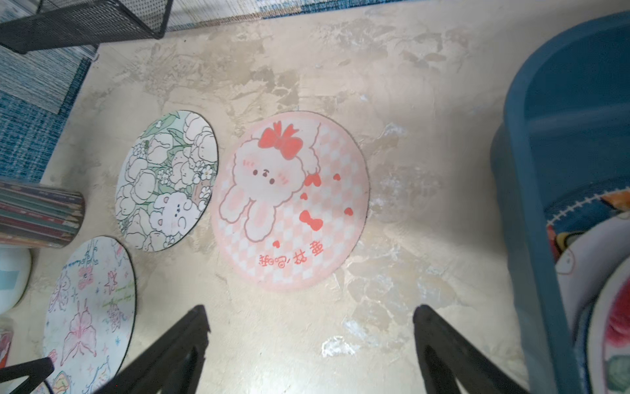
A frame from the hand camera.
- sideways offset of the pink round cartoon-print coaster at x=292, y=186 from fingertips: left by 2.2cm
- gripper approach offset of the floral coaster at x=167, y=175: 21.3cm
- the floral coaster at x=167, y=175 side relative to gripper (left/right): left
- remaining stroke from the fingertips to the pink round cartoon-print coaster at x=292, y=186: 15.0cm
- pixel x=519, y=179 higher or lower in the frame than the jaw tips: higher
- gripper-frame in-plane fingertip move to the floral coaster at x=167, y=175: left by 19.6cm, down by 2.3cm
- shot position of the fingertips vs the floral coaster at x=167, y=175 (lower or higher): lower
